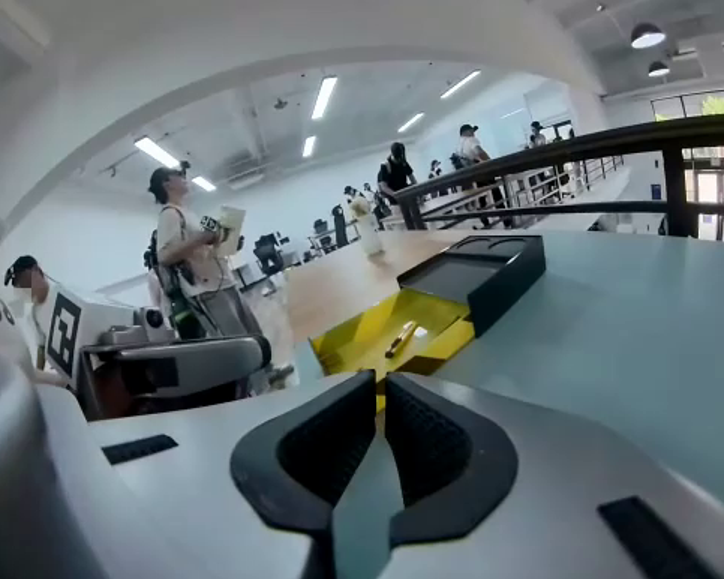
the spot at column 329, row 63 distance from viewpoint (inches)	42.5
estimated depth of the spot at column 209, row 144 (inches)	125.1
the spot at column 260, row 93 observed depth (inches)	99.4
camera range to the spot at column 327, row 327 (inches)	22.4
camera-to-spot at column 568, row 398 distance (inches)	6.9
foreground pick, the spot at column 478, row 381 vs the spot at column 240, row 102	spot at column 478, row 381
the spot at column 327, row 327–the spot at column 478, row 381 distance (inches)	15.3
